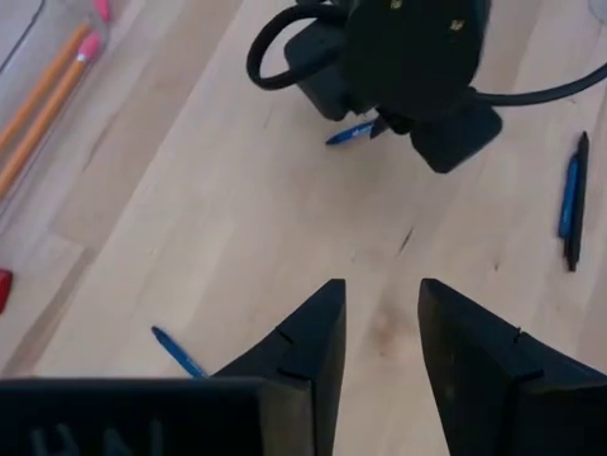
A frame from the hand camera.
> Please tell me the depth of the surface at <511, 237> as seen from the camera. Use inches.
It's about 14.7 inches away.
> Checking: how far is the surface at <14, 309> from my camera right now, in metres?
The surface at <14, 309> sits about 0.358 metres away.
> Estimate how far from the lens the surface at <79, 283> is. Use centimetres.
Maybe 36.3 centimetres.
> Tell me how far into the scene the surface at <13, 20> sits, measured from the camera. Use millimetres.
Depth: 407 millimetres.
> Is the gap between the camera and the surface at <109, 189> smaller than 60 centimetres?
Yep
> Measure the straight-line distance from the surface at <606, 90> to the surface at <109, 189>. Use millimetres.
It's about 507 millimetres.
